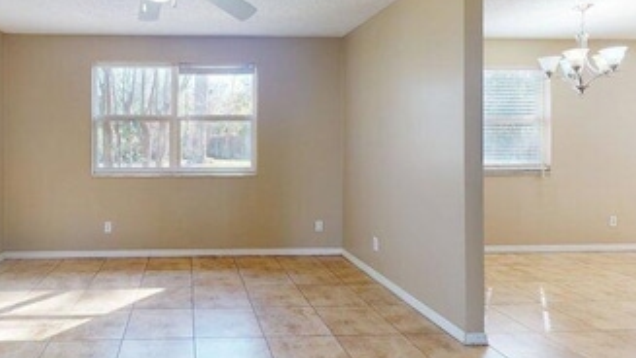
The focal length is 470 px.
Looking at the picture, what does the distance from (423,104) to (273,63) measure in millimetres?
2094

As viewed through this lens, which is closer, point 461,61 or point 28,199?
point 461,61

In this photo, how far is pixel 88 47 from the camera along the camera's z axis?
470 cm

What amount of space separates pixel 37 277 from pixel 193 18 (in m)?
2.89

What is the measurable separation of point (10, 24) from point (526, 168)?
5930 millimetres

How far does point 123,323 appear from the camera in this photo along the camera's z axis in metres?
3.21

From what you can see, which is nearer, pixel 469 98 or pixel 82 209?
pixel 469 98

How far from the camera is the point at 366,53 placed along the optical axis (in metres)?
4.90

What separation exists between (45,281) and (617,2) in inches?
223

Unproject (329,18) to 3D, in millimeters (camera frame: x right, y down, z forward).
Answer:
(76, -1562, 4629)

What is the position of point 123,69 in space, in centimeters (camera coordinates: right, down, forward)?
(-219, -124, 491)

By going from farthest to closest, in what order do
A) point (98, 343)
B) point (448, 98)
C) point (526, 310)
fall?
point (526, 310) > point (448, 98) > point (98, 343)

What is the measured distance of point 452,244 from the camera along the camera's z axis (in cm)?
353

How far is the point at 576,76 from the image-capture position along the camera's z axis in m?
4.98

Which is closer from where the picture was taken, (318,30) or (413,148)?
(413,148)

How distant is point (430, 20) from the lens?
3672 millimetres

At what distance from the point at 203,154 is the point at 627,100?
4.97m

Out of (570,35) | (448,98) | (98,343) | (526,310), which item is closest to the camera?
(98,343)

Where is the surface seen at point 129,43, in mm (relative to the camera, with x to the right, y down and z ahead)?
(-2097, -1505, 4834)

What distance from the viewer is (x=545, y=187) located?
6313 millimetres

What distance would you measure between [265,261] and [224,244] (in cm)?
52

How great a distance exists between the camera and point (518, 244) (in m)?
6.27

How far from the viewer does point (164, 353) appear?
2.85 m
